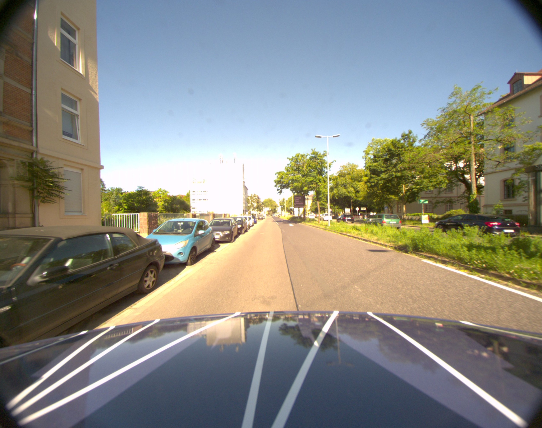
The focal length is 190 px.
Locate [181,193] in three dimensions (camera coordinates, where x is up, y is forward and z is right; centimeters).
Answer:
(414, 3514, -1680)

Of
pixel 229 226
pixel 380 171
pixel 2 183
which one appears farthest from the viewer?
pixel 380 171

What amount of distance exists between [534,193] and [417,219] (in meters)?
19.8

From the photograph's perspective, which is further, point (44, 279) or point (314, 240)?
point (314, 240)

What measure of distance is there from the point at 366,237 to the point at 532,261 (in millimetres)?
5845

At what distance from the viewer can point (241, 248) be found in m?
9.75

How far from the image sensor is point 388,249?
7709 mm

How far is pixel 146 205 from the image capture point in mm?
31856

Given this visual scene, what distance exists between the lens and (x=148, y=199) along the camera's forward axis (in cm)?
3145

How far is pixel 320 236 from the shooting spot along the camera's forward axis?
13655 mm

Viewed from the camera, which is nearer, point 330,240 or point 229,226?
point 330,240

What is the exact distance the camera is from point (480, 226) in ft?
37.7

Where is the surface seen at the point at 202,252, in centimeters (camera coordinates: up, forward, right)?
(-137, 713, -262)

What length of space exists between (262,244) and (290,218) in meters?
36.5

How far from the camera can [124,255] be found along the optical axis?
348cm

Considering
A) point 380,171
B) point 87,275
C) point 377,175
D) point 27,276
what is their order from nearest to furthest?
point 27,276, point 87,275, point 380,171, point 377,175

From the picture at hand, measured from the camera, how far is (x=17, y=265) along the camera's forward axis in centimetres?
216

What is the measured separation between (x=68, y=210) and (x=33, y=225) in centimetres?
158

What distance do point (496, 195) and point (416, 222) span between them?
27.6 ft

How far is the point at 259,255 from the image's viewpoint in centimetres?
793

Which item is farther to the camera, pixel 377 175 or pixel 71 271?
pixel 377 175

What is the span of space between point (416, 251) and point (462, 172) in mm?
32978

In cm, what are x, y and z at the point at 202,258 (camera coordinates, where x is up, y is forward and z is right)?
(-172, 770, -283)
